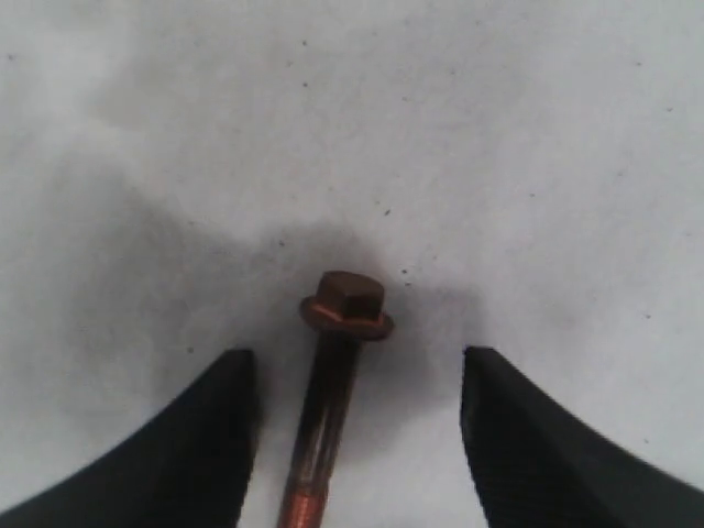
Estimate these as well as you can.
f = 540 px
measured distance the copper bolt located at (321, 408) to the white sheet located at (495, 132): 8 centimeters
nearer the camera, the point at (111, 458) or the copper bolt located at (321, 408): The point at (111, 458)
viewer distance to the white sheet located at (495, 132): 13 centimeters
